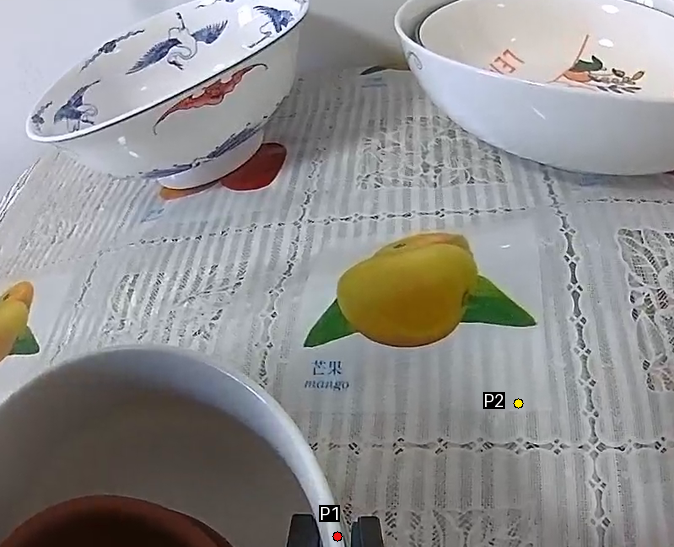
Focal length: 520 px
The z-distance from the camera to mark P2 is 0.169 m.
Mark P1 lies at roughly 0.087 m from the camera.
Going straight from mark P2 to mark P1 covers 0.104 m.
